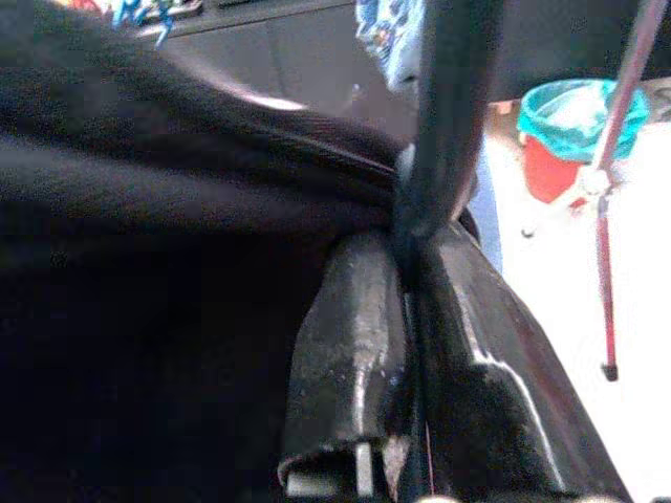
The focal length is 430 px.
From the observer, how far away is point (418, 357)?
0.215 ft

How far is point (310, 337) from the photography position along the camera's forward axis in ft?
0.202

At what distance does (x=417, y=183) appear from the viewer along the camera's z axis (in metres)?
0.067

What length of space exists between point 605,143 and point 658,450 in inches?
19.20

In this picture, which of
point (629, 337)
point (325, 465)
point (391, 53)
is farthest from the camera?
point (629, 337)

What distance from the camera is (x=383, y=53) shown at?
548mm

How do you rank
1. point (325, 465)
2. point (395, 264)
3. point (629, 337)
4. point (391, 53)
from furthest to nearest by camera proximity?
point (629, 337)
point (391, 53)
point (395, 264)
point (325, 465)

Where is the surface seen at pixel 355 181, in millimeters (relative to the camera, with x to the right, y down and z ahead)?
(3, -12, 78)

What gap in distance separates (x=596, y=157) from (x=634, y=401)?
41.5cm

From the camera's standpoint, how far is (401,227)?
0.074 metres

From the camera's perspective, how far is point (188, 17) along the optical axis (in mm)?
1019

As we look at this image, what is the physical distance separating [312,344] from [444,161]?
33 millimetres

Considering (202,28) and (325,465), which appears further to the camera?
(202,28)

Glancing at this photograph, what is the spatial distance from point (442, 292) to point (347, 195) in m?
0.026

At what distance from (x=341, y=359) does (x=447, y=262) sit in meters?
0.024

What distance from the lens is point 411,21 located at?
0.459 meters

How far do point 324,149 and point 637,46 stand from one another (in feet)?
2.180

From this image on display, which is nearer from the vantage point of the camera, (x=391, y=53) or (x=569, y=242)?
(x=391, y=53)

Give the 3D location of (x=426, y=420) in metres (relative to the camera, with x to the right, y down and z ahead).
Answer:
(0.014, 0.027, 0.064)

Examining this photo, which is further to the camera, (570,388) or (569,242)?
(569,242)

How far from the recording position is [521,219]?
1.023 meters

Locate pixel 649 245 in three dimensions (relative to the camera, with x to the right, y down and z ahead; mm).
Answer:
(670, 0, 899)

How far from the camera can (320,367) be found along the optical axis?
57 mm
